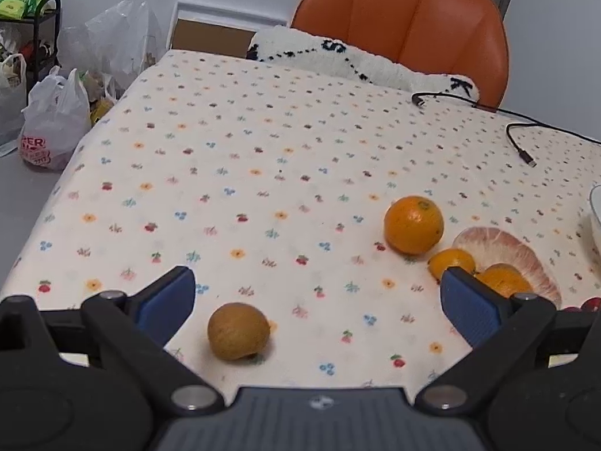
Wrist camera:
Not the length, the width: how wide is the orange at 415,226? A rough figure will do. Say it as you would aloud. Four centimetres.
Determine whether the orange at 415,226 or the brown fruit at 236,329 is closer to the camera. The brown fruit.
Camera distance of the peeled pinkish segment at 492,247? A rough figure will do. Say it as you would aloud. Twenty-eight centimetres.
